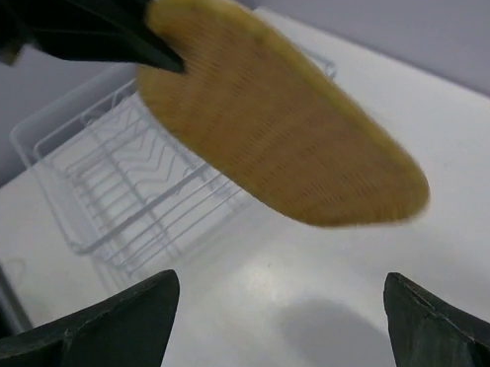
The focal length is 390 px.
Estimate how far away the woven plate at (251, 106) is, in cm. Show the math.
Real size ≈ 19.8 cm
Edge pixels: (148, 24), (401, 219)
Size in pixels = √((401 - 148)² + (219 - 24)²) = 319 px
Distance = focal length · real size / size in pixels = 390 · 19.8 / 319 = 24.2 cm
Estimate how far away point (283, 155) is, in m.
0.263
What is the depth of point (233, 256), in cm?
52.3
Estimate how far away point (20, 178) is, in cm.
69.9
